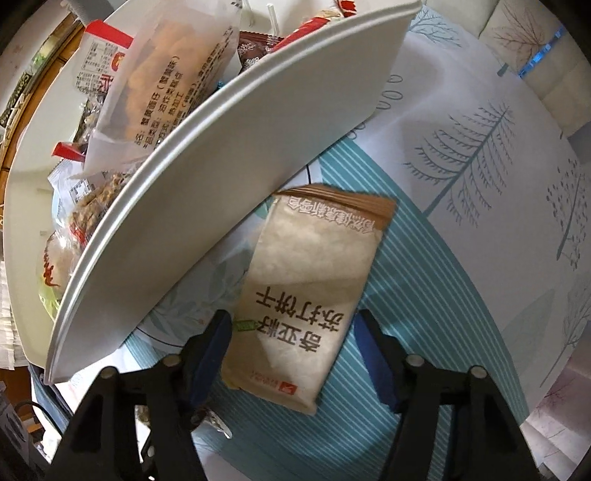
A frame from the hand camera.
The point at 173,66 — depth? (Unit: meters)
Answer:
0.070 m
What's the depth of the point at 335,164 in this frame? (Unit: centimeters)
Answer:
13.3 cm
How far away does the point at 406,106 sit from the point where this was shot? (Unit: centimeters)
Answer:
12.9 cm
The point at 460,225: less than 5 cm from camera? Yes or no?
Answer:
no
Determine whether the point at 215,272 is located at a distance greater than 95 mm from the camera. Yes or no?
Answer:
yes
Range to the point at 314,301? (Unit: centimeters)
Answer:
12.2 cm
